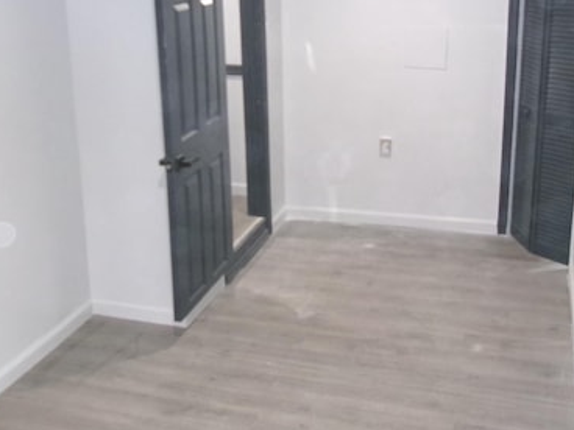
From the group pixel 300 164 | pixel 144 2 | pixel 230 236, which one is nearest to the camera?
pixel 144 2

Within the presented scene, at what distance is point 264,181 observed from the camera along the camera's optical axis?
5169 millimetres

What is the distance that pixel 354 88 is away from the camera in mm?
5120

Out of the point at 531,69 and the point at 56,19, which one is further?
the point at 531,69

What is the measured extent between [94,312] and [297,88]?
211 cm

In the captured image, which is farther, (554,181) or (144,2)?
(554,181)

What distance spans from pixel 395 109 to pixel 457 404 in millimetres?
2341

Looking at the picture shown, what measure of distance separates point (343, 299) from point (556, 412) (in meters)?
1.40

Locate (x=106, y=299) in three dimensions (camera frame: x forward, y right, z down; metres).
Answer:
(4.14, -0.98, 0.46)

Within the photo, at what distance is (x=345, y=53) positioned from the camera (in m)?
5.06

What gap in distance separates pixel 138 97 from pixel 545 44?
238 cm

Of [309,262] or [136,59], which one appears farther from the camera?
[309,262]

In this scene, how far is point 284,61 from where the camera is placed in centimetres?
520

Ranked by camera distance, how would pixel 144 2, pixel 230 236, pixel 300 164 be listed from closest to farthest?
pixel 144 2
pixel 230 236
pixel 300 164

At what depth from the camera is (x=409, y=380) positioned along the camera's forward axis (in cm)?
351

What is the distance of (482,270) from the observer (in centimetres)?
463

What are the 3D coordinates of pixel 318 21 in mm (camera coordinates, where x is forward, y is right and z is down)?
(5039, 219, -1333)

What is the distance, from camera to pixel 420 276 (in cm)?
458

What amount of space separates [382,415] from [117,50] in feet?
6.96

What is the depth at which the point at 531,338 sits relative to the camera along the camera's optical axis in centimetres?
384

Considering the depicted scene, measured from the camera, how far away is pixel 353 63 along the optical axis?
5.07 meters

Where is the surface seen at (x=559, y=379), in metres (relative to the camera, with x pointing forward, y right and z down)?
(3.48, 1.26, 0.76)

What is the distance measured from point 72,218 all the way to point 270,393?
138 cm
